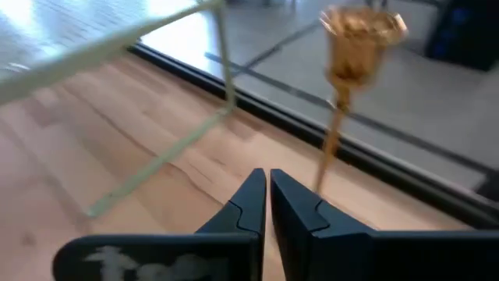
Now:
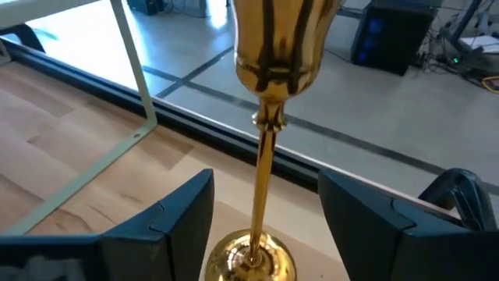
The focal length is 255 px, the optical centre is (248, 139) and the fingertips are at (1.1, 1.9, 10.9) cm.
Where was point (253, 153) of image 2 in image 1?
[314, 135]
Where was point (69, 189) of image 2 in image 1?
[173, 149]
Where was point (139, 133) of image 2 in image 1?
[221, 112]
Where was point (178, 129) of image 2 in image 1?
[251, 111]
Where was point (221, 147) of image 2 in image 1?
[287, 128]
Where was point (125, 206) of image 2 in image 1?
[215, 167]
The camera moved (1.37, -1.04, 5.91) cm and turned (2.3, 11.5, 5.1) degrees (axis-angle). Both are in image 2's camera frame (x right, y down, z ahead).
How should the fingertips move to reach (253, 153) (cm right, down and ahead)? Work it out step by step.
Same point in image 1: (314, 135)
Lens distortion: small
Without the rotation = (314, 135) rotated by (-2.3, -11.5, -5.1) degrees = (261, 142)
Shift in y = 142 − 153 = -11 px
Pixels from centre = 142 − 139 = 3 px
Depth = (focal length × move down − pixels from centre × move ahead) / shift = (255 × (-1.04) − 3 × 5.91) / (-11) = (-265.2 − 17.73) / (-11) = -282.93 / (-11) = 25.7 cm
Right of the camera = (x − centre x) × depth / focal length = (253 − 248) × 25.7 / 255 = 0.5 cm
Down from the camera = (y − centre y) × depth / focal length = (153 − 139) × 25.7 / 255 = 1.4 cm
Offset = (right, down, depth) − fingertips = (0.5, 1.4, 25.7) − (1.1, 1.9, 10.9) = (-0.6, -0.5, 14.8) cm
Would closing now pinch that exact spot? no
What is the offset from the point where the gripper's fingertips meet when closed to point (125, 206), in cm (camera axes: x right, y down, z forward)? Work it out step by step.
Same point in image 1: (215, 167)
Lens distortion: small
Without the rotation = (215, 167) rotated by (-2.3, -11.5, -5.1) degrees = (164, 184)
Shift in x = 164 − 125 = 39 px
Pixels from centre = 164 − 248 = -84 px
Depth = (focal length × move right − pixels from centre × move ahead) / shift = (255 × 1.37 − (-84) × 5.91) / 39 = (349.35 − (-496.44)) / 39 = 845.79 / 39 = 21.7 cm
Right of the camera = (x − centre x) × depth / focal length = (125 − 248) × 21.7 / 255 = -10.5 cm
Down from the camera = (y − centre y) × depth / focal length = (206 − 139) × 21.7 / 255 = 5.7 cm
Offset = (right, down, depth) − fingertips = (-10.5, 5.7, 21.7) − (1.1, 1.9, 10.9) = (-11.6, 3.8, 10.8) cm
Would closing now pinch that exact spot? no
